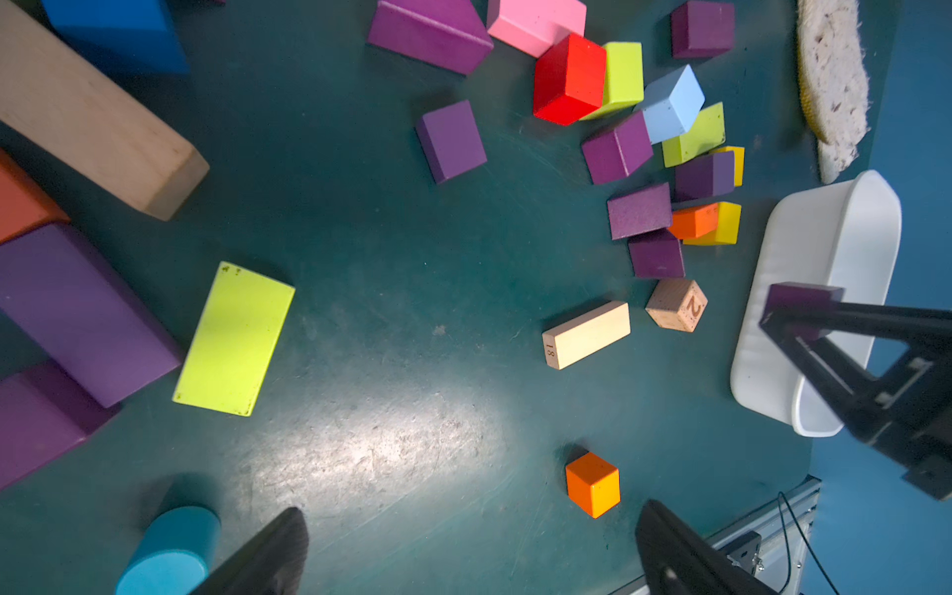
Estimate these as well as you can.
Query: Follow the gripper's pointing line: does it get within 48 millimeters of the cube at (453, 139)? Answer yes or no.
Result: No.
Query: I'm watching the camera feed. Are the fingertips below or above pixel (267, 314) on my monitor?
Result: In the frame, the fingertips are below pixel (267, 314).
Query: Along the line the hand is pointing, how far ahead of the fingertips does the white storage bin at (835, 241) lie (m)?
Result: 0.233 meters from the fingertips.
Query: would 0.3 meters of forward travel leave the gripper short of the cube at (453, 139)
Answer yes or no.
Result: No.
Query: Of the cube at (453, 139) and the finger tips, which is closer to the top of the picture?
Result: The cube at (453, 139) is closer to the top edge than the finger tips.
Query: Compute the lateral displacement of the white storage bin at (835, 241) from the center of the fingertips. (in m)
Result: Should be 0.326 meters to the right.
